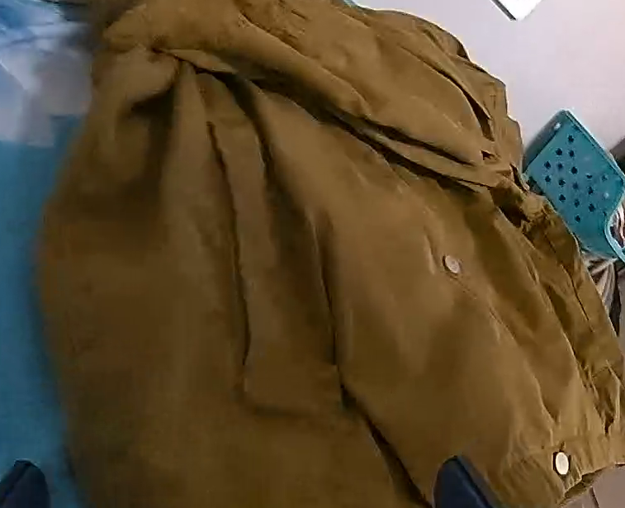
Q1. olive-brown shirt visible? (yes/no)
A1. yes

